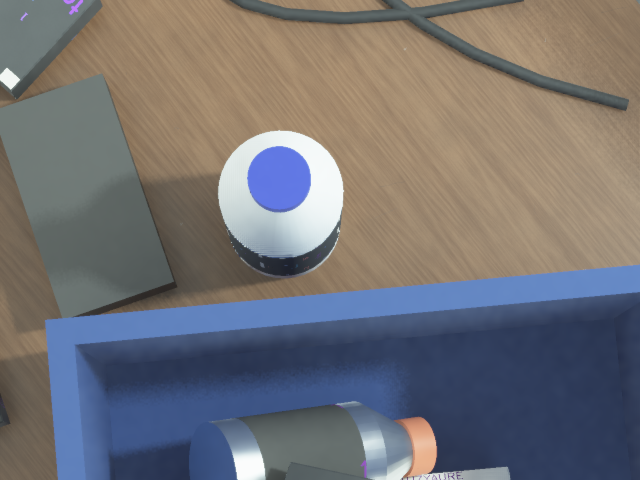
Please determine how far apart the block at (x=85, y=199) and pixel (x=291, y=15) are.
0.15 m
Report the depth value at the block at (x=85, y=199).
1.25 m
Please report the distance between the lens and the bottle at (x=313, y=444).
1.17 m
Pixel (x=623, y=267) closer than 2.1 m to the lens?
yes
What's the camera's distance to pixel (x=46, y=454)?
1.27 m
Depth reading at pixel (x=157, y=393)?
1.27 m
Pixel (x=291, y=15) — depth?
1.29 m
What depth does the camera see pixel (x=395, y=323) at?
1.16 m
